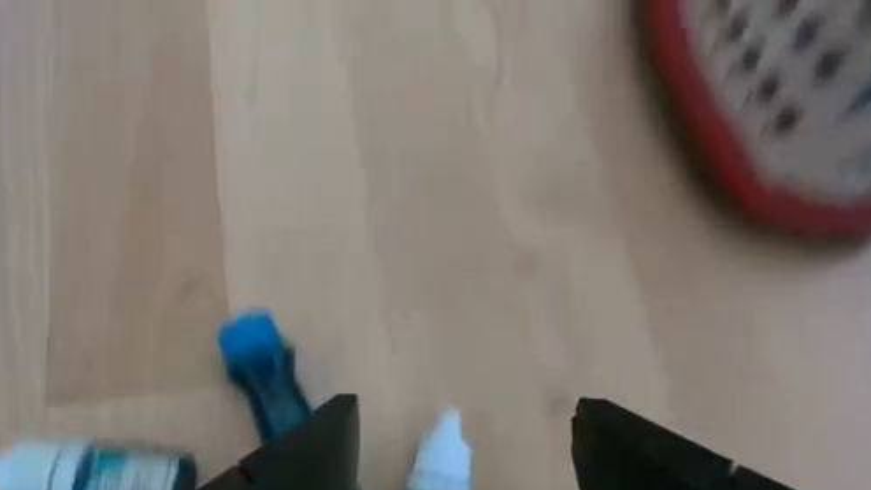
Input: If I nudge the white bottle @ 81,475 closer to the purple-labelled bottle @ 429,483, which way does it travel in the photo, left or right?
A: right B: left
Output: A
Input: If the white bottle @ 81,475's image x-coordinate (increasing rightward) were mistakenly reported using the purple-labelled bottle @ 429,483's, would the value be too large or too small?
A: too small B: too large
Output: B
